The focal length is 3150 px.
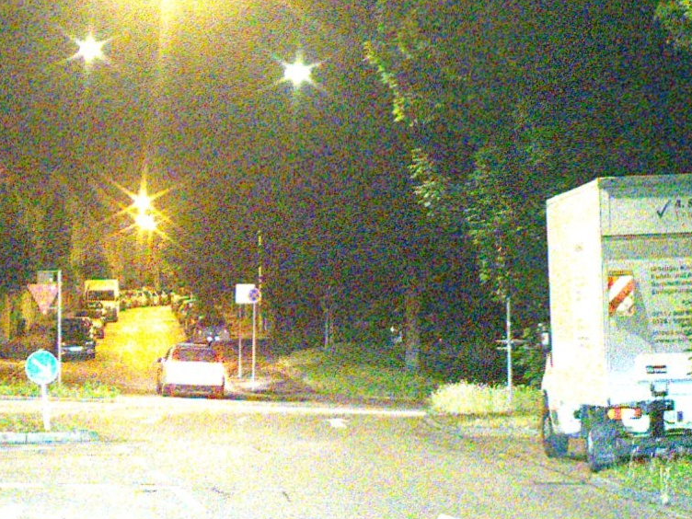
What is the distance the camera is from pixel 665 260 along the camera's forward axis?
31.7 meters

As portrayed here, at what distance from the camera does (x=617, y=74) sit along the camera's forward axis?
4278cm

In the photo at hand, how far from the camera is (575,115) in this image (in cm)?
4284

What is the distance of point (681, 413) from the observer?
3205cm

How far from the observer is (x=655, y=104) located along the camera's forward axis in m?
42.8

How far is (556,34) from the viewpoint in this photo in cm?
4228

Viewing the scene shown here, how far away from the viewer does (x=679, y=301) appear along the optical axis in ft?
104
